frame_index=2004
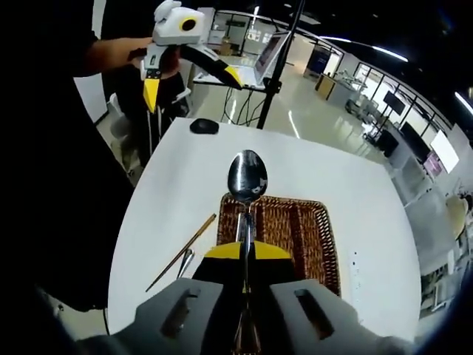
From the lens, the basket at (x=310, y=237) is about 0.33 m away.
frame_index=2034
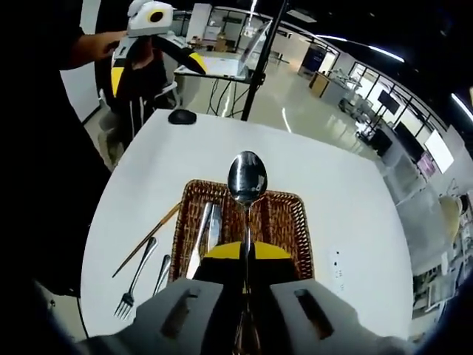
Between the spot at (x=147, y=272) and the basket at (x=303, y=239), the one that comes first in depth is the spot at (x=147, y=272).
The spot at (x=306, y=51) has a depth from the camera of 4.58 m.
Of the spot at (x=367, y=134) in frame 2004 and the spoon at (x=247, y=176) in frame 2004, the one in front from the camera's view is the spoon at (x=247, y=176) in frame 2004.
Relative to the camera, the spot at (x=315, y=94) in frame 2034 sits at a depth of 4.43 m.
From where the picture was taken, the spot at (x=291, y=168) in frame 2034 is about 0.47 m away.
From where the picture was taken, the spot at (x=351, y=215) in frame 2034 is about 0.41 m away.
